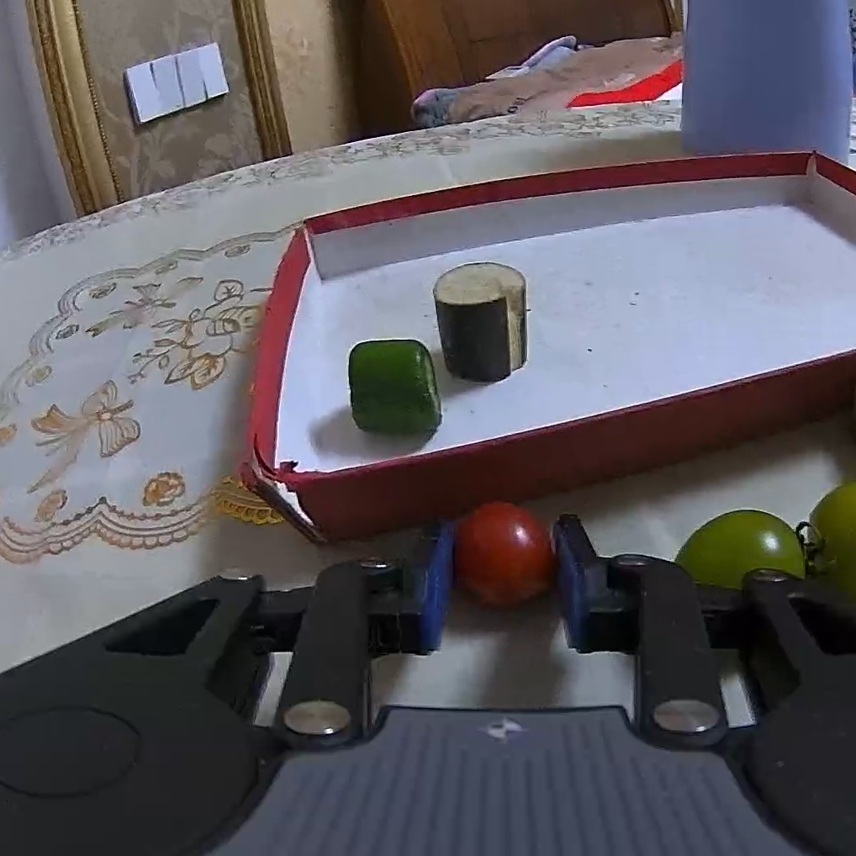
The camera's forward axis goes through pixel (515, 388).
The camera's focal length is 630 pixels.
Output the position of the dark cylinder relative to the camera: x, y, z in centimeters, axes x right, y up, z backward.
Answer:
[-0.7, 2.1, -22.5]
